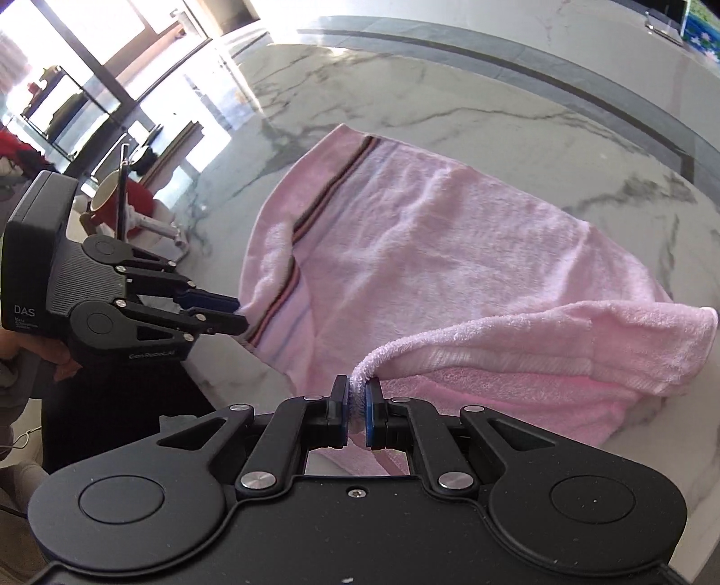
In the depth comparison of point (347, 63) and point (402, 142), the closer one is point (402, 142).
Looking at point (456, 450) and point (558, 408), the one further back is point (558, 408).
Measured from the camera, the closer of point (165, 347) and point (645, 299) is point (165, 347).
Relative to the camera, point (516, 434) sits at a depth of 8 centimetres.
